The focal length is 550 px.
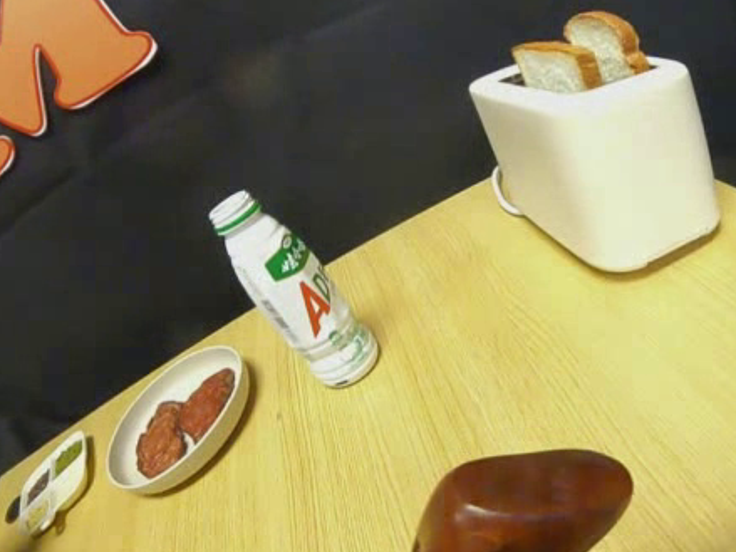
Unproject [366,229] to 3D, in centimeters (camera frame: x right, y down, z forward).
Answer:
(-0.3, -7.6, 76.9)

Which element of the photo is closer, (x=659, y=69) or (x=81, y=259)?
(x=659, y=69)

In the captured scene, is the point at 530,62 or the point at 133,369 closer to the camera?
the point at 530,62

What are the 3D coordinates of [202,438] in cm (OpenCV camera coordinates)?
(-16.4, 17.1, 48.3)

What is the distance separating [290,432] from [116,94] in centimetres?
53.9

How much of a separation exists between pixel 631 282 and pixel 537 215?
12.3cm

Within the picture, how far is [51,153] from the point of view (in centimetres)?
64.7

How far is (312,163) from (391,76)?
16.7 cm

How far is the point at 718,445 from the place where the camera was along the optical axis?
22.6cm

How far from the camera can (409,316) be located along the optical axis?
0.50 metres

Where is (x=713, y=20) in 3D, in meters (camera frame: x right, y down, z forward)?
(0.487, -0.464, 0.608)

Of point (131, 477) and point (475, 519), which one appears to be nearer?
point (475, 519)

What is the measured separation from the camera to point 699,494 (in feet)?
0.69

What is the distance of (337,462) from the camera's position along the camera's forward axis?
377mm

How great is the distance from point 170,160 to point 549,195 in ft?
1.66

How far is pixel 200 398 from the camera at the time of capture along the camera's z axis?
0.55 m

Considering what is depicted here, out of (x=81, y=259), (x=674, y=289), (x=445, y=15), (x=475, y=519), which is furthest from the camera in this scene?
(x=81, y=259)

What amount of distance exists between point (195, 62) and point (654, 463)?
69.0 centimetres

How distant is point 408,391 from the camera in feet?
1.33

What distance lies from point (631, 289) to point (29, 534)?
0.76m

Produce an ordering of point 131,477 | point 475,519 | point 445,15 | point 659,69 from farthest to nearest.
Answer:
point 445,15 → point 131,477 → point 659,69 → point 475,519

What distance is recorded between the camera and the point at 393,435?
1.218ft

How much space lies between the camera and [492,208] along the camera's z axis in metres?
0.61
